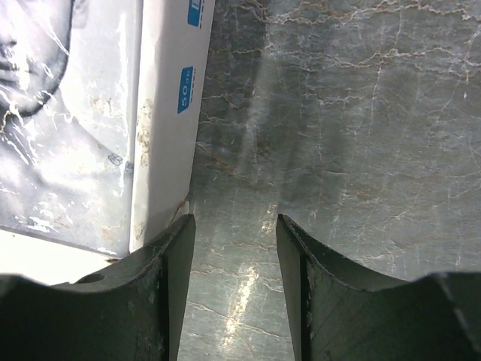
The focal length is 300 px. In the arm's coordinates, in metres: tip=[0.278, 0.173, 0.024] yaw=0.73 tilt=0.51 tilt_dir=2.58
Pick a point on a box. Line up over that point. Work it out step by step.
Box: at (102, 77)
Spot straight below the gripper: (239, 210)
Offset right in the image ≈ -0.029 m
Offset up in the image ≈ 0.071 m
Image right, in the arm's axes = (cos(yaw), sin(yaw)) = (cos(0.73), sin(0.73)) = (0.745, 0.667)
Image up, in the arm's axes = (-sin(yaw), cos(yaw)) = (-0.667, 0.745)
Move = offset right × image right + offset up × image up = -0.029 × (0.745, 0.667) + 0.071 × (-0.667, 0.745) = (-0.069, 0.034) m
Target = tip + move = (0.278, 0.173) + (-0.069, 0.034) = (0.209, 0.207) m
Length of the move = √((-0.069)² + 0.034²) = 0.077 m
Already lined up (within 0.02 m)? 0.077 ≥ 0.02, so no
